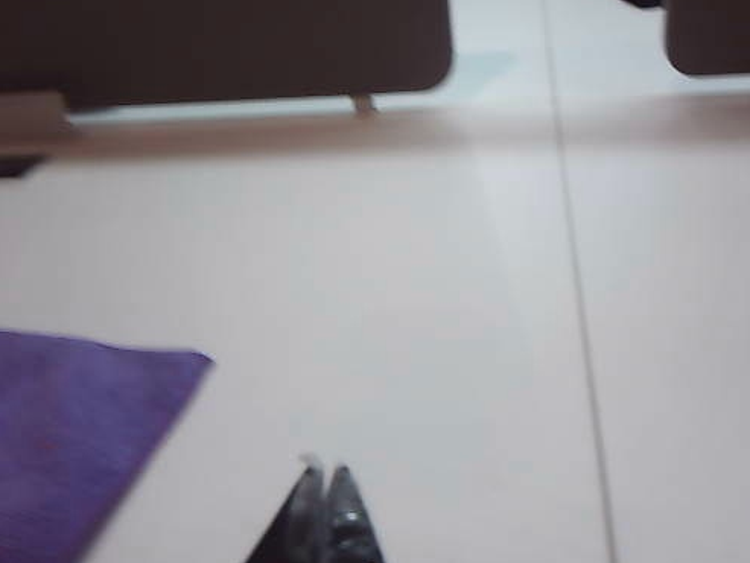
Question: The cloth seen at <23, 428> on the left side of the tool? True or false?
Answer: true

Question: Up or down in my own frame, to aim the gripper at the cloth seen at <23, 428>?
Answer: down

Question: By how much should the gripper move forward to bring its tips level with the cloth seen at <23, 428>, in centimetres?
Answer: 19 centimetres

